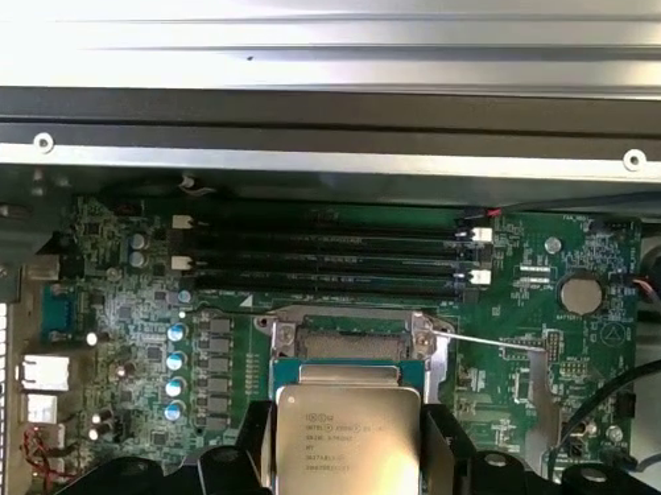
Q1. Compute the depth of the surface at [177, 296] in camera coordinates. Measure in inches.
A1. 10.8 inches

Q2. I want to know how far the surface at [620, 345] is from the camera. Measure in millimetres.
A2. 270 millimetres

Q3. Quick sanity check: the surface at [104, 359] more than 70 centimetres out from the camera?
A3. no

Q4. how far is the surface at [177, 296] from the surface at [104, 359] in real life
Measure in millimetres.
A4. 54 millimetres

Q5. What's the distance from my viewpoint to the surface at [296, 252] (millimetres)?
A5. 274 millimetres

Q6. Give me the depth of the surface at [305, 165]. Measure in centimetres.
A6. 12.3 centimetres

